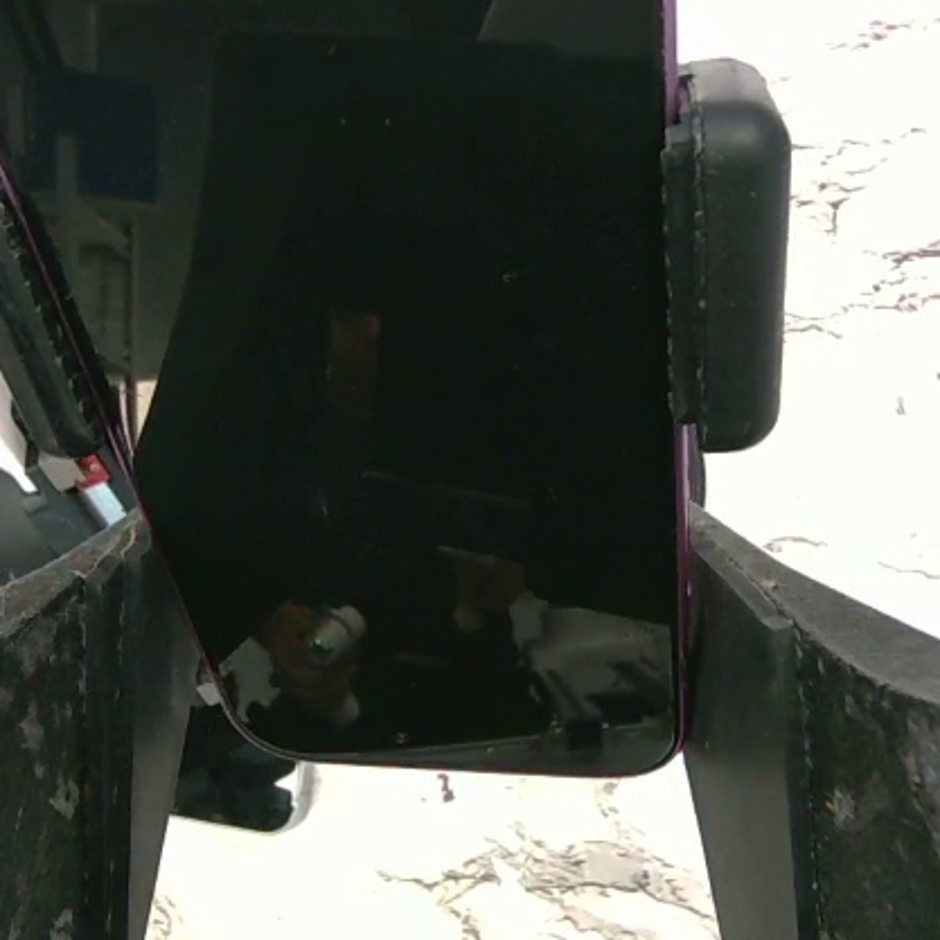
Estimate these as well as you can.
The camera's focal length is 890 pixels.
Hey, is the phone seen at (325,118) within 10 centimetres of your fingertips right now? Yes
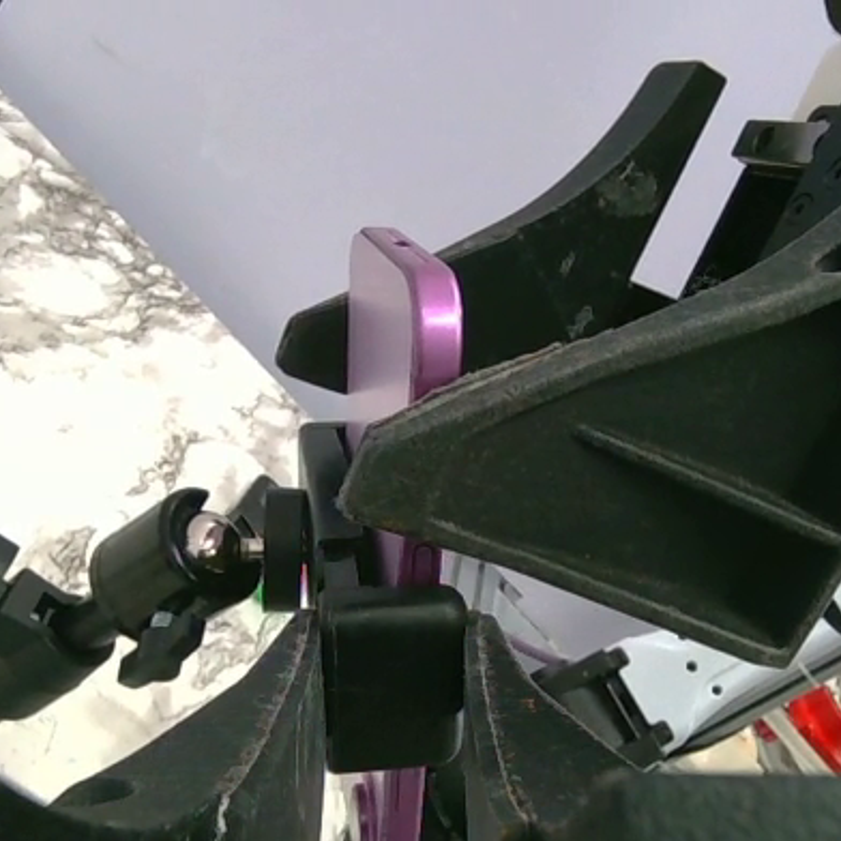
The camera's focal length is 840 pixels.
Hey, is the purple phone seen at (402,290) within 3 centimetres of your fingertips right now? No
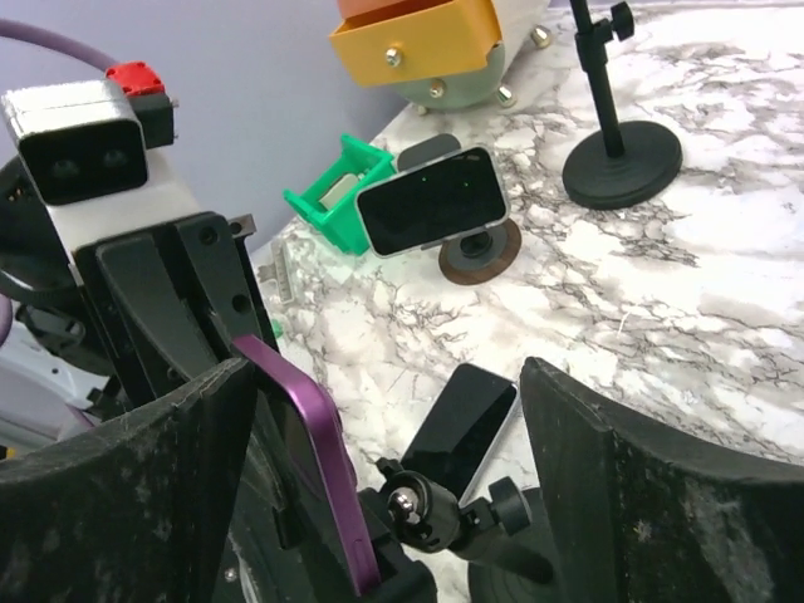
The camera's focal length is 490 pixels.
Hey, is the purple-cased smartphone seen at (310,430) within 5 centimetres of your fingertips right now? Yes
